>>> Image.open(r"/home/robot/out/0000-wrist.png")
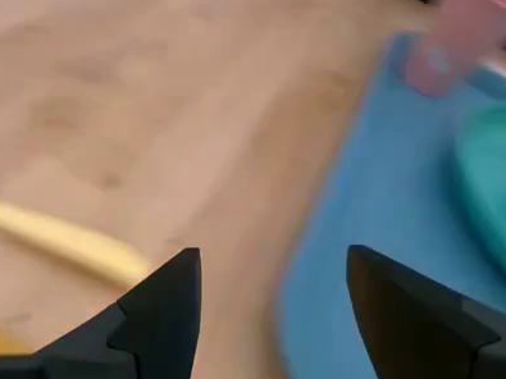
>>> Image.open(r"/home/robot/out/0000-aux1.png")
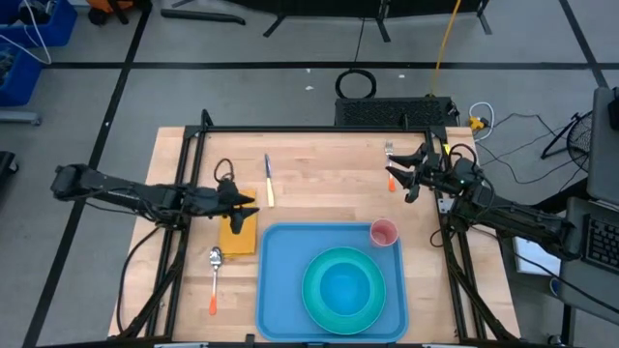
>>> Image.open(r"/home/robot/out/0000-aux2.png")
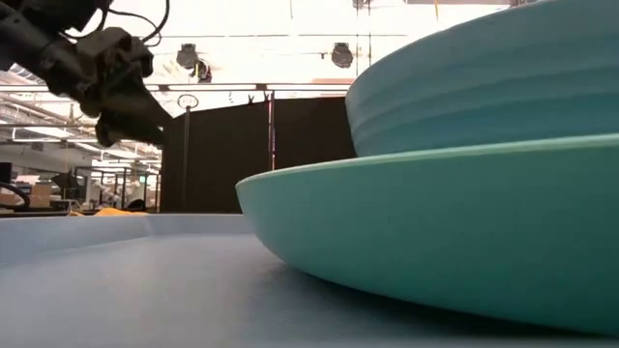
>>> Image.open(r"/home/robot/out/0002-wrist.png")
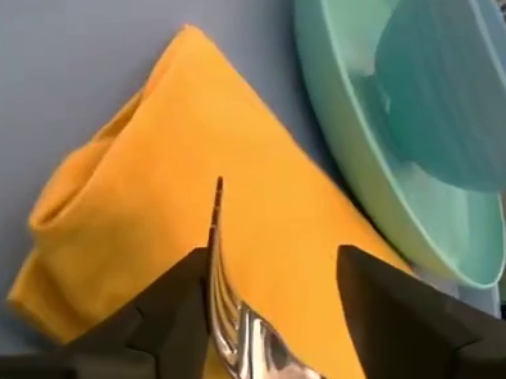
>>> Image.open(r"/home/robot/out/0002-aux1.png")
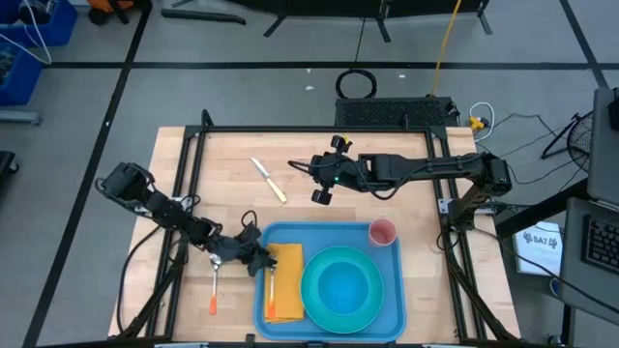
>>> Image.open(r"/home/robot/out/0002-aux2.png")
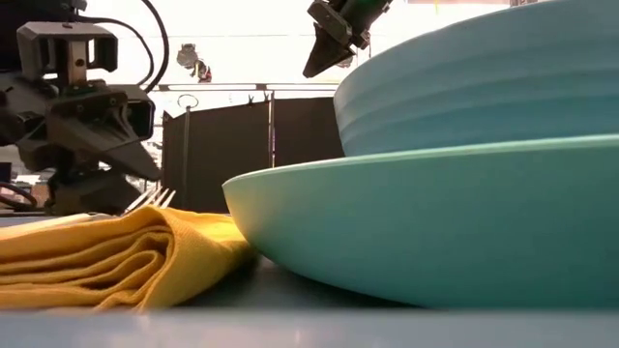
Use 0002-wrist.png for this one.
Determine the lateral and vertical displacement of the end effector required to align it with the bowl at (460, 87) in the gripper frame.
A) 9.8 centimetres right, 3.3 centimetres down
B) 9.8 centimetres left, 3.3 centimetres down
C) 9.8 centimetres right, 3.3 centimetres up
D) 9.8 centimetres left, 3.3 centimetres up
C) 9.8 centimetres right, 3.3 centimetres up
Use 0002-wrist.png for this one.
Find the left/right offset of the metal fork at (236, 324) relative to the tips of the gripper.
0.9 centimetres left
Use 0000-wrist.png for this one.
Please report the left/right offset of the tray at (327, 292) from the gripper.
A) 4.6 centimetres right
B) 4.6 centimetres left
A) 4.6 centimetres right
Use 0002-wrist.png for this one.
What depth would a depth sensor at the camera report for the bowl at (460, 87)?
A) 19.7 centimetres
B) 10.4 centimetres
A) 19.7 centimetres
